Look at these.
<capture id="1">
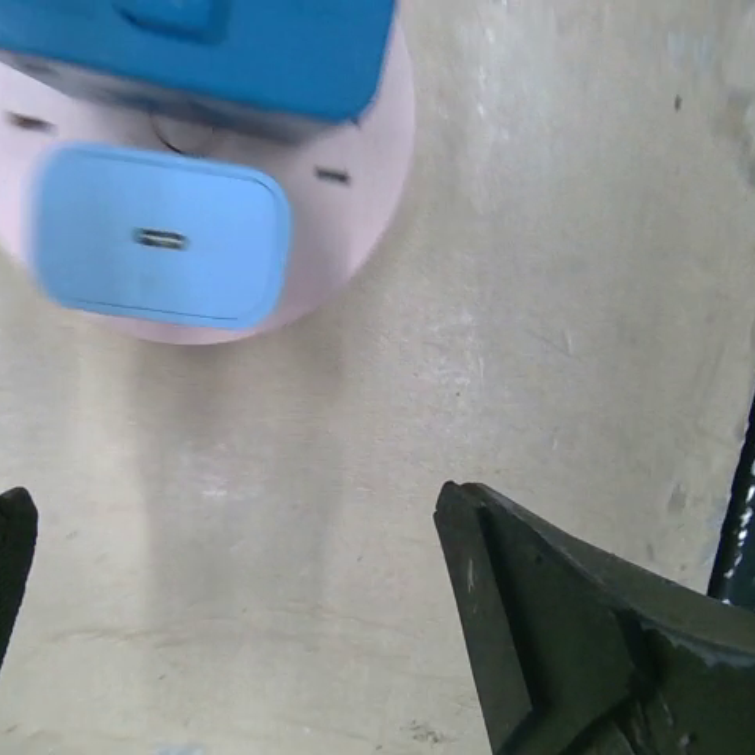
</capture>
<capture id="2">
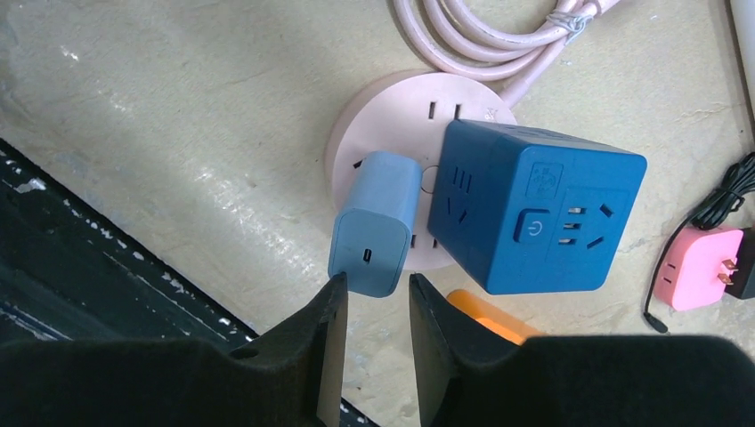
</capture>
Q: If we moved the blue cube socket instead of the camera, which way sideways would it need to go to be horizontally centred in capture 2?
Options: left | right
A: left
